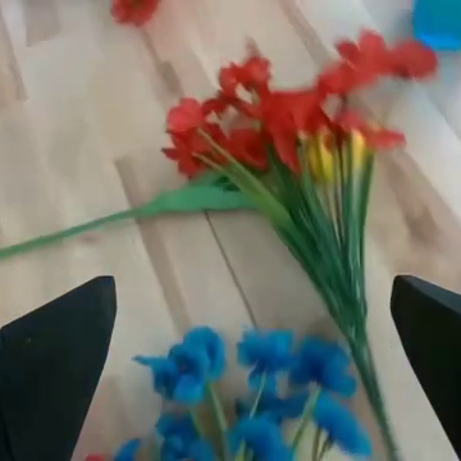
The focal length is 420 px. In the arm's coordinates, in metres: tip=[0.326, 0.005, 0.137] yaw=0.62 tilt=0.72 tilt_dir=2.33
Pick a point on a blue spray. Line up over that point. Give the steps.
Blue spray: pixel (263, 350)
Spot straight below the gripper: (274, 338)
Offset right in the picture ≈ -0.005 m
Offset up in the picture ≈ -0.006 m
Picture right, in the arm's axes = (cos(yaw), sin(yaw)) = (cos(0.62), sin(0.62)) = (0.814, 0.581)
Picture up, in the arm's axes = (-sin(yaw), cos(yaw)) = (-0.581, 0.814)
Move = offset right × picture right + offset up × picture up = -0.005 × (0.814, 0.581) + (-0.006) × (-0.581, 0.814) = (-0.001, -0.008) m
Goal = tip + move = (0.326, 0.005) + (-0.001, -0.008) = (0.325, -0.003) m
Length of the move = √((-0.001)² + (-0.008)²) = 0.008 m
Already lined up (within 0.02 m)? 0.008 < 0.02, so yes
